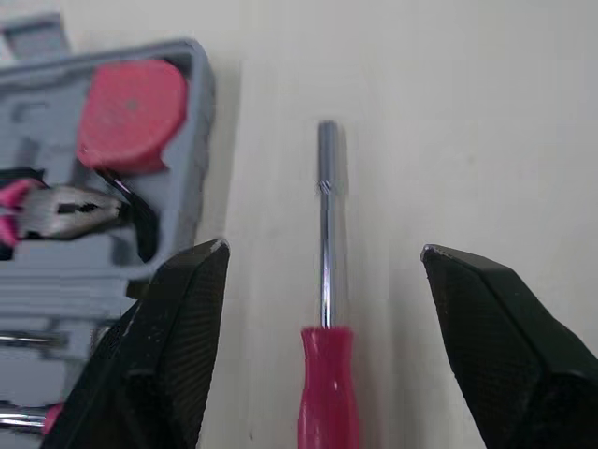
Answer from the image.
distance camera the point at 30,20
Depth: 19.5 centimeters.
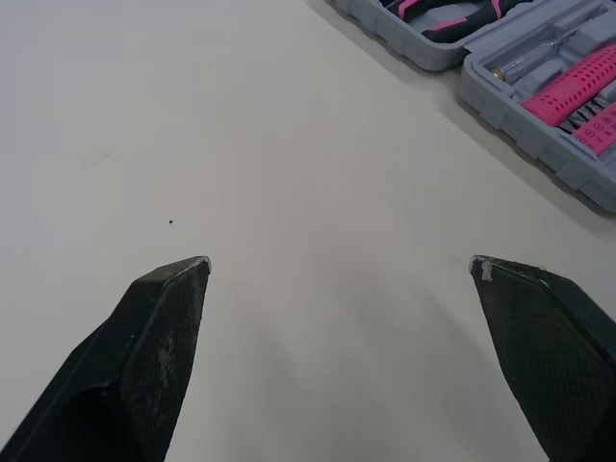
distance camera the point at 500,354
Depth: 8.7 centimeters.
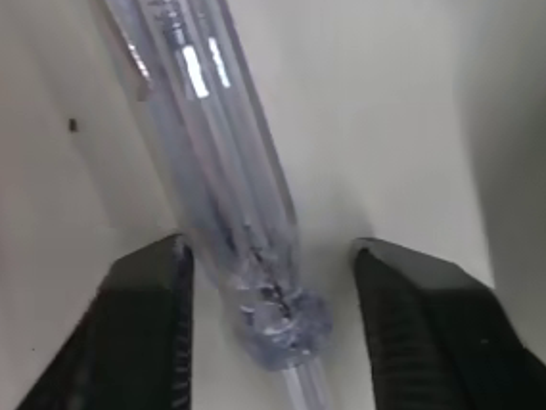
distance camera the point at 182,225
Depth: 9.6 centimeters.
